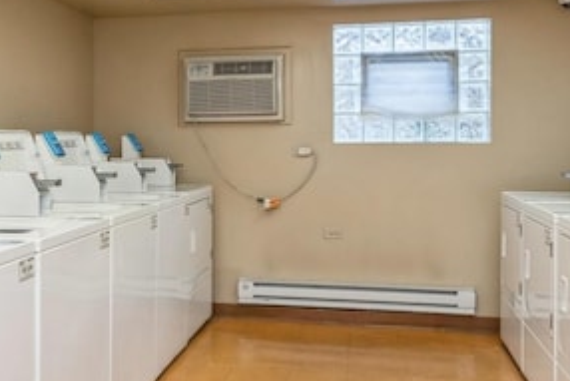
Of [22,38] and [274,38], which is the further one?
[274,38]

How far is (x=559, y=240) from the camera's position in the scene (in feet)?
10.3

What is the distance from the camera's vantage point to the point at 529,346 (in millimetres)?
3782

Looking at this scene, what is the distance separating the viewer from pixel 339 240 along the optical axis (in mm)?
4926

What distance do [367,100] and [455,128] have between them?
0.62m

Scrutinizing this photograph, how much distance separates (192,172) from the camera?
16.4 ft

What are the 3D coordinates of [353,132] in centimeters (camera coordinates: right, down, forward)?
(47, -42, 488)

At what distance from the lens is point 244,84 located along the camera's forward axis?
4.88m

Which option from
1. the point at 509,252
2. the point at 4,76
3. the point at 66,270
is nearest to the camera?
the point at 66,270

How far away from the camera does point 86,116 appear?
4880 millimetres

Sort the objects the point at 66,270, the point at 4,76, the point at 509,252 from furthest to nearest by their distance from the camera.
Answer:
1. the point at 509,252
2. the point at 4,76
3. the point at 66,270

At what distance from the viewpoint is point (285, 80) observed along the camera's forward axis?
16.0 feet

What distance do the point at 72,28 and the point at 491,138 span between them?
2998 mm

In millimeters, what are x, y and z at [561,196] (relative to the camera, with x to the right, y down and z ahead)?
(1578, 21, 4200)

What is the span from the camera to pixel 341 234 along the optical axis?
4921mm

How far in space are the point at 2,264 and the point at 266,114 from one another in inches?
123

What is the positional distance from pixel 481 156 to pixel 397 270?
96 centimetres

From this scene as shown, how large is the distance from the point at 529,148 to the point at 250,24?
6.84ft

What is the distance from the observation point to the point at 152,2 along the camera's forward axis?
4.47 meters

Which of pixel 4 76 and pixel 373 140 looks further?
pixel 373 140

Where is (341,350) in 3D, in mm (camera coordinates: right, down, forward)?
(328, 972, 4317)

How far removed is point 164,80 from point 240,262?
147 centimetres
